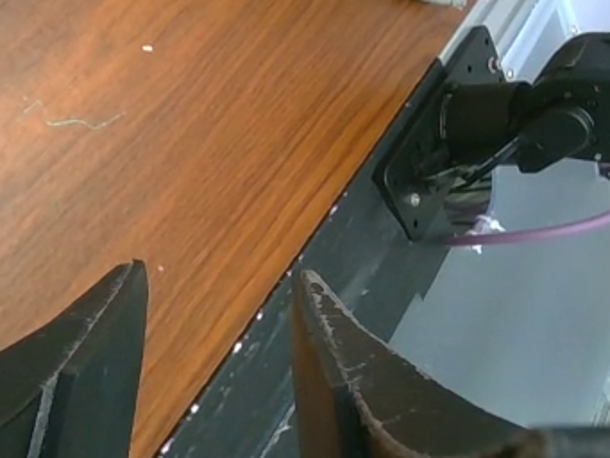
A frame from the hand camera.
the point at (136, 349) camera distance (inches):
5
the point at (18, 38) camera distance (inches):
11
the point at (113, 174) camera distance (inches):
13
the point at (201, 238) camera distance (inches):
15
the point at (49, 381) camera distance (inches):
3
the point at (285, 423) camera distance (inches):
17
